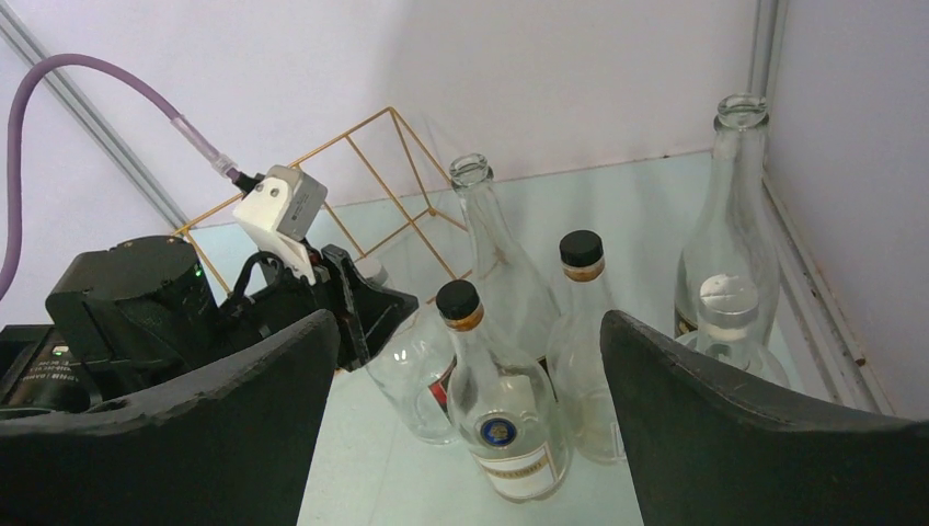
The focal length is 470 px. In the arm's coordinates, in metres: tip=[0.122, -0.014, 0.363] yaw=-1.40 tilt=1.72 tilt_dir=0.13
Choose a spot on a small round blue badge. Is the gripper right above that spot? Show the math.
Small round blue badge: pixel (497, 430)
Where the gripper would land: below the picture
Offset right in the picture ≈ -0.040 m
Offset up in the picture ≈ 0.083 m
Picture right, in the arm's axes = (cos(yaw), sin(yaw)) = (cos(-1.40), sin(-1.40)) = (0.170, -0.985)
Picture up, in the arm's axes = (-sin(yaw), cos(yaw)) = (0.985, 0.170)
Move = offset right × picture right + offset up × picture up = -0.040 × (0.170, -0.985) + 0.083 × (0.985, 0.170) = (0.075, 0.054) m
New position = tip + move = (0.122, -0.014) + (0.075, 0.054) = (0.197, 0.040) m
Distance to move = √(0.075² + 0.054²) = 0.092 m
Lined up (within 0.02 m)? 0.092 ≥ 0.02, so no
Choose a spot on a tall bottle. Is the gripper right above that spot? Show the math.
Tall bottle: pixel (501, 397)
Where the gripper would land: below the picture
Offset right in the picture ≈ -0.031 m
Offset up in the picture ≈ 0.096 m
Picture right, in the arm's axes = (cos(yaw), sin(yaw)) = (cos(-1.40), sin(-1.40)) = (0.170, -0.985)
Picture up, in the arm's axes = (-sin(yaw), cos(yaw)) = (0.985, 0.170)
Move = offset right × picture right + offset up × picture up = -0.031 × (0.170, -0.985) + 0.096 × (0.985, 0.170) = (0.089, 0.047) m
New position = tip + move = (0.122, -0.014) + (0.089, 0.047) = (0.211, 0.033) m
Distance to move = √(0.089² + 0.047²) = 0.101 m
Lined up (within 0.02 m)? 0.101 ≥ 0.02, so no
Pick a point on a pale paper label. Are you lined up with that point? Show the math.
Pale paper label: pixel (520, 476)
Where the gripper would land: below the picture
Offset right in the picture ≈ -0.038 m
Offset up in the picture ≈ 0.079 m
Picture right, in the arm's axes = (cos(yaw), sin(yaw)) = (cos(-1.40), sin(-1.40)) = (0.170, -0.985)
Picture up, in the arm's axes = (-sin(yaw), cos(yaw)) = (0.985, 0.170)
Move = offset right × picture right + offset up × picture up = -0.038 × (0.170, -0.985) + 0.079 × (0.985, 0.170) = (0.071, 0.051) m
New position = tip + move = (0.122, -0.014) + (0.071, 0.051) = (0.193, 0.037) m
Distance to move = √(0.071² + 0.051²) = 0.087 m
Lined up (within 0.02 m)? 0.087 ≥ 0.02, so no
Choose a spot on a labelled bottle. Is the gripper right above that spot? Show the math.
Labelled bottle: pixel (575, 361)
Where the gripper would land: below the picture
Offset right in the picture ≈ 0.027 m
Offset up in the picture ≈ 0.129 m
Picture right, in the arm's axes = (cos(yaw), sin(yaw)) = (cos(-1.40), sin(-1.40)) = (0.170, -0.985)
Picture up, in the arm's axes = (-sin(yaw), cos(yaw)) = (0.985, 0.170)
Move = offset right × picture right + offset up × picture up = 0.027 × (0.170, -0.985) + 0.129 × (0.985, 0.170) = (0.132, -0.005) m
New position = tip + move = (0.122, -0.014) + (0.132, -0.005) = (0.254, -0.019) m
Distance to move = √(0.132² + (-0.005)²) = 0.132 m
Lined up (within 0.02 m)? 0.132 ≥ 0.02, so no
